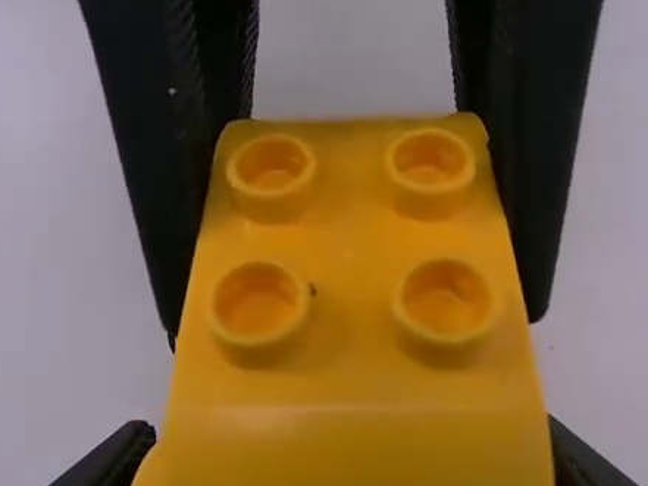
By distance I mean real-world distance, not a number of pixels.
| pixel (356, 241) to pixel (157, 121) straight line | 2.6 cm |
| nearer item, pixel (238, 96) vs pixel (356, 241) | pixel (356, 241) |
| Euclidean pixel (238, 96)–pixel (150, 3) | 4.2 cm |
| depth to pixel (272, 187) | 7.2 cm |
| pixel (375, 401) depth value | 5.7 cm |
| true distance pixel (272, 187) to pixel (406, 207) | 1.7 cm |
